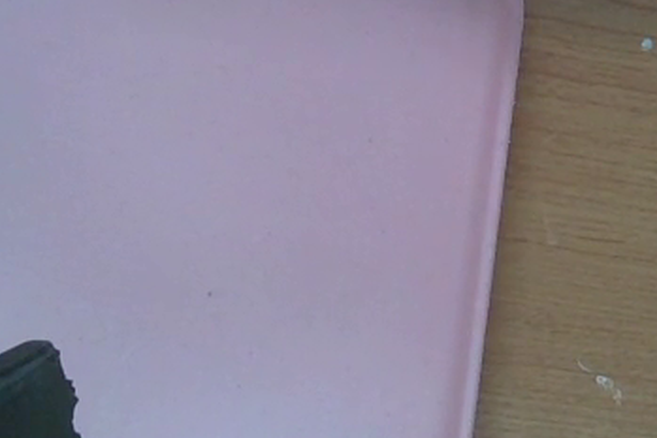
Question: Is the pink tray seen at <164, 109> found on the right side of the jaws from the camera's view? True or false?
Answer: False

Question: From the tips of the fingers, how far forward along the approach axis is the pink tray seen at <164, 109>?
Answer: Roughly 100mm ahead of the tips.

